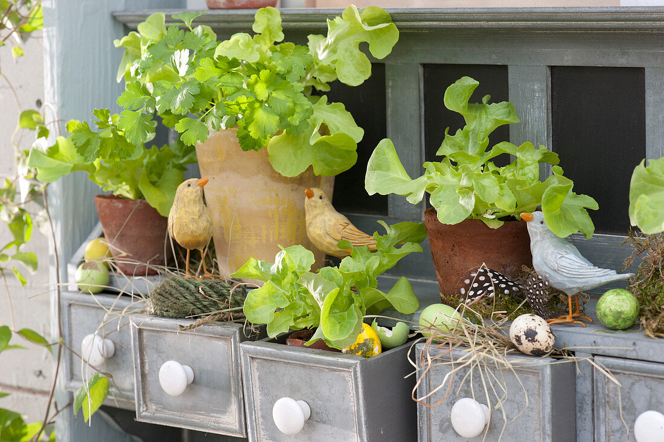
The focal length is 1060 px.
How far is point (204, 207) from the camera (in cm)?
99.9
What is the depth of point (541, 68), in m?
0.959
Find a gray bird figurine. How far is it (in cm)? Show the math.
Location: (564, 265)
Endpoints: (521, 213), (591, 321)
Apparent size = √((591 - 521)² + (321 - 213)²) = 129 px
True size ≈ 10.4 cm
Distance from the camera = focal length · true size / apparent size = 1060 · 10.4 / 129 = 85.5 cm
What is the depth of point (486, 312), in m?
0.883
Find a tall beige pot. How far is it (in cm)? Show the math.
Location: (253, 202)
Endpoints: (209, 137), (317, 264)
Apparent size = √((317 - 209)² + (264 - 137)²) = 167 px
True size ≈ 15.7 cm
Distance from the camera = focal length · true size / apparent size = 1060 · 15.7 / 167 = 99.7 cm
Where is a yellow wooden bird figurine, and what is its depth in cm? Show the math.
Location: (191, 219)
Endpoints: (188, 179), (197, 275)
Apparent size = √((197 - 188)² + (275 - 179)²) = 96 px
True size ≈ 9.0 cm
Distance from the camera = focal length · true size / apparent size = 1060 · 9.0 / 96 = 99.4 cm
